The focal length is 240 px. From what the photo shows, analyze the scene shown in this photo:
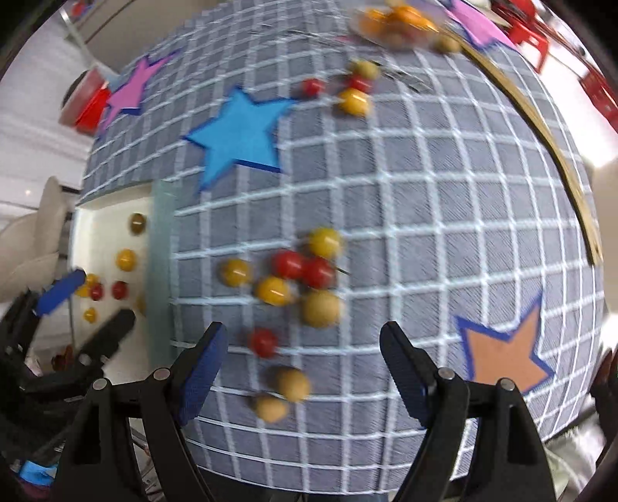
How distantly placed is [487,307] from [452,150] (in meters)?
0.134

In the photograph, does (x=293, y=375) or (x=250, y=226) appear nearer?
(x=293, y=375)

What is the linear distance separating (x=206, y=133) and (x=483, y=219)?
27.3 cm

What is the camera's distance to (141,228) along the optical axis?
0.206 meters

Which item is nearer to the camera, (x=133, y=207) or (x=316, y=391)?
(x=316, y=391)

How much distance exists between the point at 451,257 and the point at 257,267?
153 millimetres

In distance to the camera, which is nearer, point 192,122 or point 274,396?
point 274,396

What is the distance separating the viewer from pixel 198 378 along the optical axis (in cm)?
7.6

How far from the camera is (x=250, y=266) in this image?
18.9 cm

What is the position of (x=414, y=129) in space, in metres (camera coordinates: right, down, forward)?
(0.095, -0.115, 0.165)

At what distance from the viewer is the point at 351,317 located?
17.1 cm

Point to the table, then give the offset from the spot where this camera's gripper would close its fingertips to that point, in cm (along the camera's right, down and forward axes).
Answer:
(425,193), offset (9.4, -9.1, 3.3)

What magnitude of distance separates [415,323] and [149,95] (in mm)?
455

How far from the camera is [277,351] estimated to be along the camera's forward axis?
18.2cm

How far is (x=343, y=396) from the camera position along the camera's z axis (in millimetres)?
168

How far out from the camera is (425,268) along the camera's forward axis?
16.1cm

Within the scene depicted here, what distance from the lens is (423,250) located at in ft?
0.530

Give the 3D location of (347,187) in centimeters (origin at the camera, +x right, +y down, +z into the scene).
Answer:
(3.4, -5.9, 17.5)
